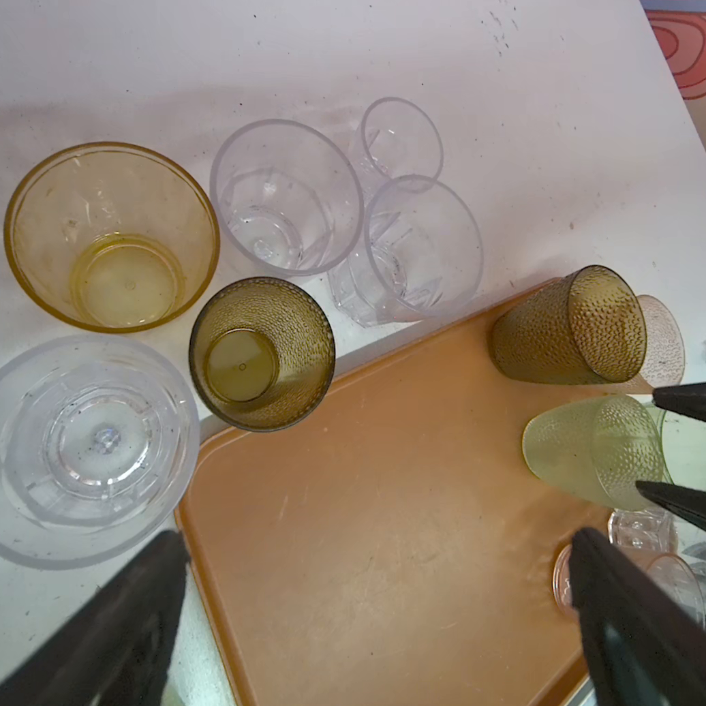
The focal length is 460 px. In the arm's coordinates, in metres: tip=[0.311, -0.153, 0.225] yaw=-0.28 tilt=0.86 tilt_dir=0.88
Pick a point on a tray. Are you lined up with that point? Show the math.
Tray: at (376, 531)
Where the gripper would land if lowered straight down: (223, 489)
Error right in the picture ≈ 0.103 m
Error up in the picture ≈ -0.028 m
Picture right, in the arm's axes = (cos(yaw), sin(yaw)) = (cos(-0.28), sin(-0.28)) = (0.961, -0.276)
Picture up, in the arm's axes = (-sin(yaw), cos(yaw)) = (0.276, 0.961)
Move = error right · picture right + error up · picture up = 0.103 · (0.961, -0.276) + (-0.028) · (0.276, 0.961) = (0.091, -0.055) m
Goal = tip + move = (0.311, -0.153) + (0.091, -0.055) = (0.402, -0.208) m
Distance to move = √(0.091² + (-0.055)²) = 0.106 m
Lined up (within 0.02 m)? 0.106 ≥ 0.02, so no
